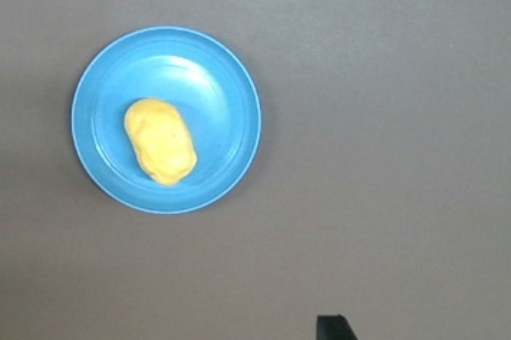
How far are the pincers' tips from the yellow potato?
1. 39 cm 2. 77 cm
1. 39 cm
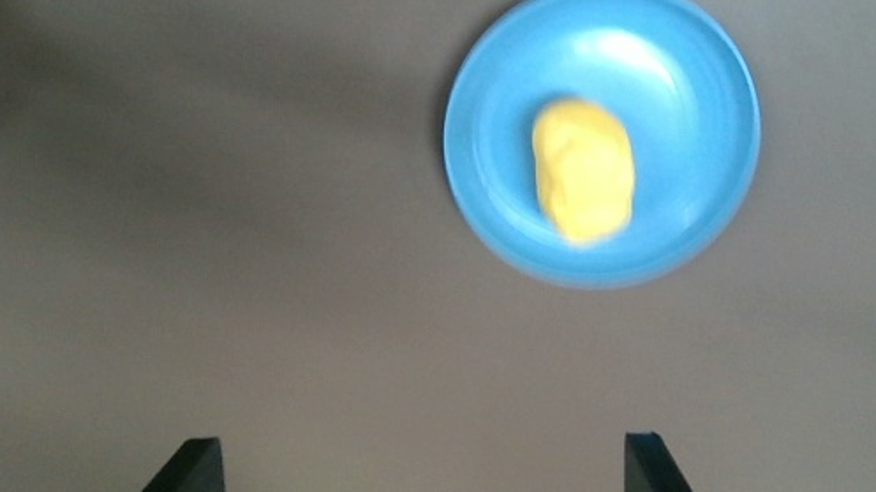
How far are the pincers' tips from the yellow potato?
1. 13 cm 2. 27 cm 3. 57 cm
2. 27 cm
